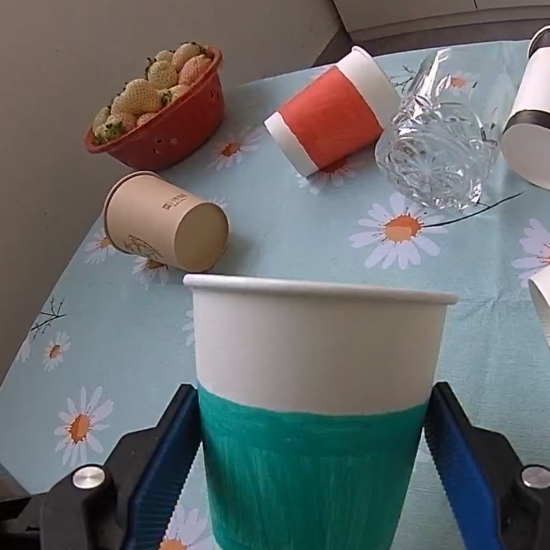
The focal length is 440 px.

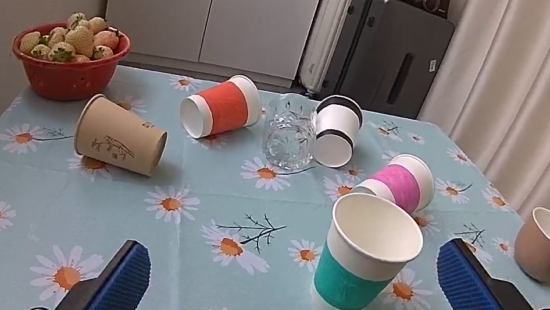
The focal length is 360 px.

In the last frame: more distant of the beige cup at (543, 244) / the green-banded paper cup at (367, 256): the beige cup
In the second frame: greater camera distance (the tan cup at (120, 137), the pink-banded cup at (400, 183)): the pink-banded cup
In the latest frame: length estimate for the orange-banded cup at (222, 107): 11.0cm
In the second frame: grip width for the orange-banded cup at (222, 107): 6.4cm
